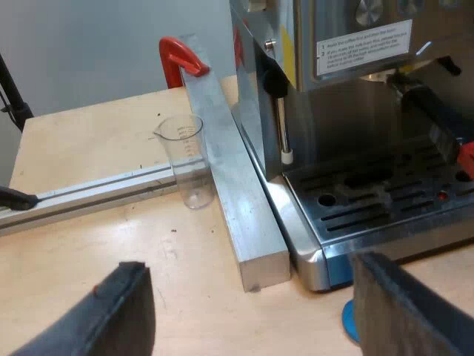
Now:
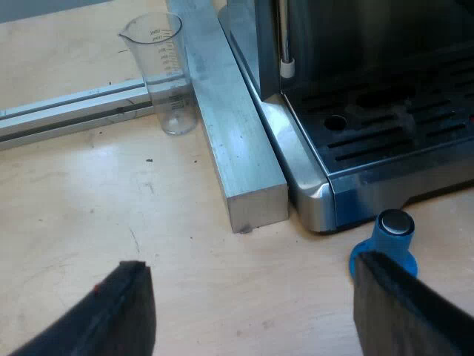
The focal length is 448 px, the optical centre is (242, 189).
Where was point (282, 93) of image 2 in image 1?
[284, 175]
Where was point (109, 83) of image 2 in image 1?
[140, 166]
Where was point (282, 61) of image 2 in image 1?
[282, 151]
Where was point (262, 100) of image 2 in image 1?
[267, 181]
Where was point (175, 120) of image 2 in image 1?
[195, 196]
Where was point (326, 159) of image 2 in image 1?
[320, 230]
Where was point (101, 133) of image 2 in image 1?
[133, 208]
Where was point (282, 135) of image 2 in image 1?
[284, 210]
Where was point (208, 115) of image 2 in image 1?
[223, 193]
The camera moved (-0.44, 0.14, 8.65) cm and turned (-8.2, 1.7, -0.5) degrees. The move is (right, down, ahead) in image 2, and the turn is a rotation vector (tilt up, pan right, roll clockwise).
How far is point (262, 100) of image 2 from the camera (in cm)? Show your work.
Match in image 1: (267, 181)
Lens distortion: small
Corrected for the turn = (267, 181) rotated by (8.2, -1.7, 0.5) degrees = (254, 116)
Disparity in y = 116 - 100 = 16 px
Pixels from centre = 116 - 189 = -73 px
Depth = (focal length * move down - pixels from centre * move ahead) / disparity = (448 * 0.14 - (-73) * 8.65) / 16 = (62.72 - (-631.45)) / 16 = 694.17 / 16 = 43.4 cm
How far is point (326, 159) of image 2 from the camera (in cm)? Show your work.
Match in image 1: (320, 230)
Lens distortion: small
Corrected for the turn = (320, 230) rotated by (8.2, -1.7, 0.5) degrees = (306, 166)
Disparity in x = 306 - 326 = -20 px
Pixels from centre = 306 - 242 = 64 px
Depth = (focal length * move right - pixels from centre * move ahead) / disparity = (448 * (-0.44) - 64 * 8.65) / (-20) = (-197.12 - 553.6) / (-20) = -750.72 / (-20) = 37.5 cm
